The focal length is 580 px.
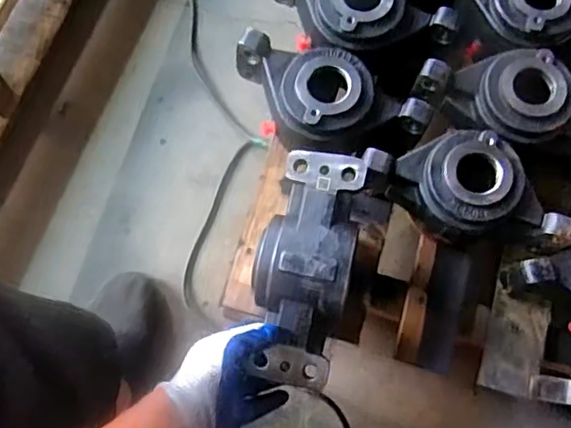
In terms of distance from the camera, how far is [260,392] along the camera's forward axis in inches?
23.74

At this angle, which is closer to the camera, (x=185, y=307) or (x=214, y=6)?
(x=185, y=307)

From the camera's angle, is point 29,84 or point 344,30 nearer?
point 344,30

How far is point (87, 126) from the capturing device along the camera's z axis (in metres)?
0.84

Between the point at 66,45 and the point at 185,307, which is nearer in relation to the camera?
the point at 185,307

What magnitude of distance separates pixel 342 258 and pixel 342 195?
7.1 cm

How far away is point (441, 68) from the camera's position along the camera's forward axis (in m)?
0.65

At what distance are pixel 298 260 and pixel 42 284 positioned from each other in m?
0.39

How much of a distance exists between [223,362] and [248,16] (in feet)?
1.89

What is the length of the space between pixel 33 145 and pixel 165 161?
18.8 centimetres

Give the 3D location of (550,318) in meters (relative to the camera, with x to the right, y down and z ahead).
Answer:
(0.300, 0.119, 0.666)

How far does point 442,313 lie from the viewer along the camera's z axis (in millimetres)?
671

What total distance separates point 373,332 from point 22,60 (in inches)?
24.36

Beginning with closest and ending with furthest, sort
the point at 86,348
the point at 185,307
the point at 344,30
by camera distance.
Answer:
the point at 86,348
the point at 344,30
the point at 185,307

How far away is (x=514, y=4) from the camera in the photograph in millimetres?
665

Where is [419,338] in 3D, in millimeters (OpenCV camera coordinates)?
(152, 140, 660)

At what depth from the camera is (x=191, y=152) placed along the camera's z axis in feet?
2.69

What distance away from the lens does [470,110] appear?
2.167 feet

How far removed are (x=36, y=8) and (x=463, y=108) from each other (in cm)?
62.4

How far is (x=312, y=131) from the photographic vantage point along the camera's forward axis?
61.8cm

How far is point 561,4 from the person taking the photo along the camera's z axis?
66.1cm

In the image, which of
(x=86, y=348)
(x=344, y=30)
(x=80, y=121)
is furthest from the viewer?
(x=80, y=121)

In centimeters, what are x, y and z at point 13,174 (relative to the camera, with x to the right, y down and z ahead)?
(-38.0, -5.5, 80.5)
